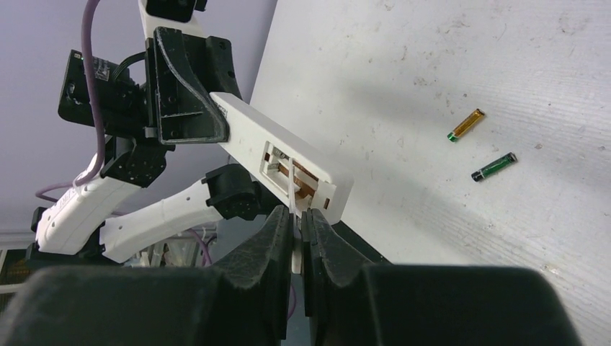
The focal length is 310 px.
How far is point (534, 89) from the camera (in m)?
0.294
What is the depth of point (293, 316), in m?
0.557
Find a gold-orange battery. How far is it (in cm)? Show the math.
Position in the image: (476, 117)
Opposite edges: (450, 140), (481, 111)
Span in pixels = √((481 − 450)² + (140 − 111)²) = 42 px
Physical span ≈ 4.3 cm
Distance = focal length × physical span ÷ span in pixels = 310 × 4.3 ÷ 42 = 31.7 cm
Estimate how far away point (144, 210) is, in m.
0.522
